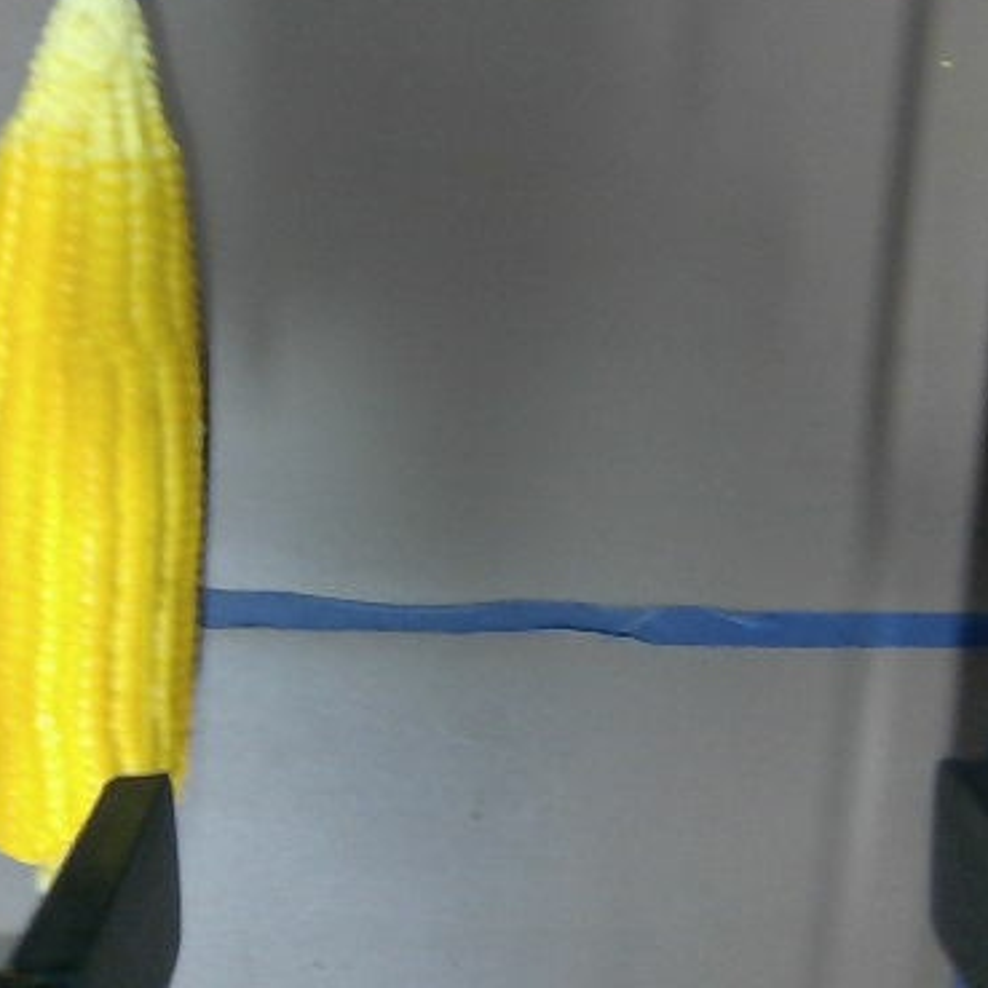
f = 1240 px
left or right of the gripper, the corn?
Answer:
Left.
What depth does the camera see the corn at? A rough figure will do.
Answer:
10 in.
